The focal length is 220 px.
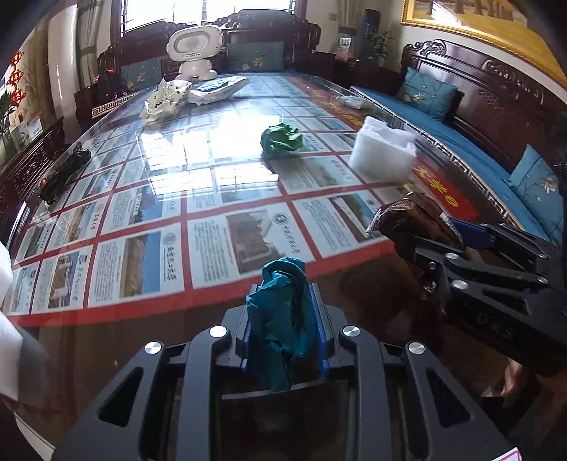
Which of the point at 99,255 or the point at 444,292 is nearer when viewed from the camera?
the point at 444,292

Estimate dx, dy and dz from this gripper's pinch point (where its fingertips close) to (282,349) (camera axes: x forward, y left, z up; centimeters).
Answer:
(-5.0, 0.0, -1.1)

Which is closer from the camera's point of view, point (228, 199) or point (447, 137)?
point (228, 199)

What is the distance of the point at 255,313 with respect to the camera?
83 millimetres

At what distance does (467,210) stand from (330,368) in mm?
332

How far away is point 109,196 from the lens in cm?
20.1

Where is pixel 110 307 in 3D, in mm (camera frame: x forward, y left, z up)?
(121, 134, -55)

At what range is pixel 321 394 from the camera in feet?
0.341

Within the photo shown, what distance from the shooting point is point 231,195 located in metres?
0.212

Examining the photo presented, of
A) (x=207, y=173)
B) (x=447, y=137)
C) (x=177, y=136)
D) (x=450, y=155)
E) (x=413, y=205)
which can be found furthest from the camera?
(x=447, y=137)

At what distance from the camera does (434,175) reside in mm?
297

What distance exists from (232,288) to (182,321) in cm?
4.3

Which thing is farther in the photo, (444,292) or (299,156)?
(299,156)

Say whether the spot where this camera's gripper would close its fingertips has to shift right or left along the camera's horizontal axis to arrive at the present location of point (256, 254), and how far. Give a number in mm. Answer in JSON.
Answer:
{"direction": "left", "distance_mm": 21}

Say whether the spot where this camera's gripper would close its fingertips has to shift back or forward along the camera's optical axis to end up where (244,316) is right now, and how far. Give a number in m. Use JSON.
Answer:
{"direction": "back", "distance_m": 0.046}

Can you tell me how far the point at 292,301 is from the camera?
90 millimetres

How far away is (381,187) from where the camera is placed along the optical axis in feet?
0.810

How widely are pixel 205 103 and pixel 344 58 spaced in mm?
1457

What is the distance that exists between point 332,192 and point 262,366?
0.190 meters

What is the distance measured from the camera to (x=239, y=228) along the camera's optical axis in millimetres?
184

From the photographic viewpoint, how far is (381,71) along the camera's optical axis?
1168 mm

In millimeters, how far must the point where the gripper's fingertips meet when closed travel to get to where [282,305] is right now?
47

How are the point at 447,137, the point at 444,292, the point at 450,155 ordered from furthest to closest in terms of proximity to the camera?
the point at 447,137 → the point at 450,155 → the point at 444,292

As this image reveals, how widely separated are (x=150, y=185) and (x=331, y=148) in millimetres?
253

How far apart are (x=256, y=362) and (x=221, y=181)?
196 mm

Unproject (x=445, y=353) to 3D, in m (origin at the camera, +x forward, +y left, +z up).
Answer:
(0.117, -0.126, -0.091)

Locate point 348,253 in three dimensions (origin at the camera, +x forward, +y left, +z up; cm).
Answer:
(17.7, -5.4, -1.4)
